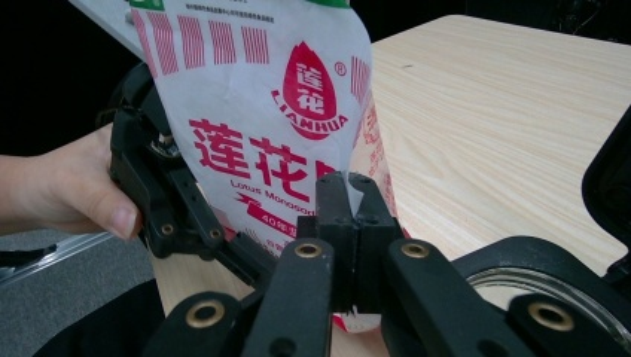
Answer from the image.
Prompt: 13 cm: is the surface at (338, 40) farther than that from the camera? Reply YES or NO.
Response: NO.

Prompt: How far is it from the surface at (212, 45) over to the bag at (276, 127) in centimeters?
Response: 3.9

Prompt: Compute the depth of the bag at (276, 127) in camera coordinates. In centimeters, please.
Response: 13.1

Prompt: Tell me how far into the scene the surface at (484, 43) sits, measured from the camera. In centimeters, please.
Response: 47.4

